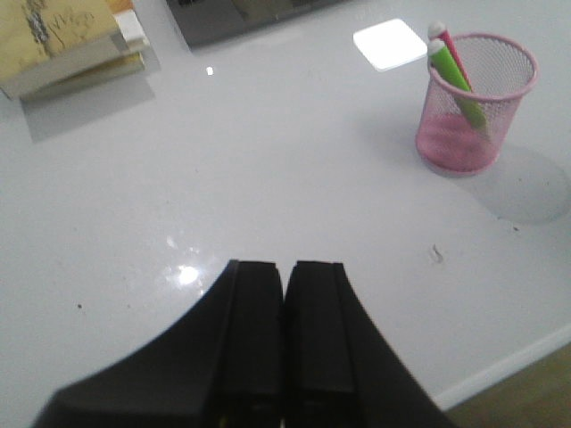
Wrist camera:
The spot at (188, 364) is 27.4 centimetres above the table.
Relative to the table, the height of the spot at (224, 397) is 27.0 centimetres.
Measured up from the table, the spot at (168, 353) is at 27.3 centimetres.
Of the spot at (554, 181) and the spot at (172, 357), the spot at (172, 357) is higher.
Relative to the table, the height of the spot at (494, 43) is 9.3 centimetres.
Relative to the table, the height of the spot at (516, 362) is 0.0 centimetres.
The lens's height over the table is 34.6 centimetres.
